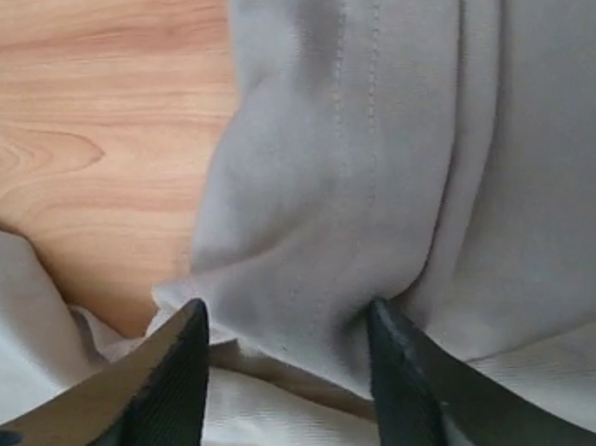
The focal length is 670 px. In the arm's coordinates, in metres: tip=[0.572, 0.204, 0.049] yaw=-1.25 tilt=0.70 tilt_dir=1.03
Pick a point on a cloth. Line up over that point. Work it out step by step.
Cloth: pixel (546, 45)
Going straight down, the gripper lands at: (292, 312)
Error right in the image ≈ 0.045 m
Error up in the image ≈ 0.058 m
Image right, in the arm's axes = (cos(yaw), sin(yaw)) = (cos(-1.25), sin(-1.25)) = (0.315, -0.949)
Image up, in the arm's axes = (-sin(yaw), cos(yaw)) = (0.949, 0.315)
Move = error right × image right + error up × image up = 0.045 × (0.315, -0.949) + 0.058 × (0.949, 0.315) = (0.069, -0.024) m
Goal = tip + move = (0.572, 0.204) + (0.069, -0.024) = (0.641, 0.180) m
Length of the move = √(0.069² + (-0.024)²) = 0.073 m
Lined up already (within 0.02 m)? 0.073 ≥ 0.02, so no
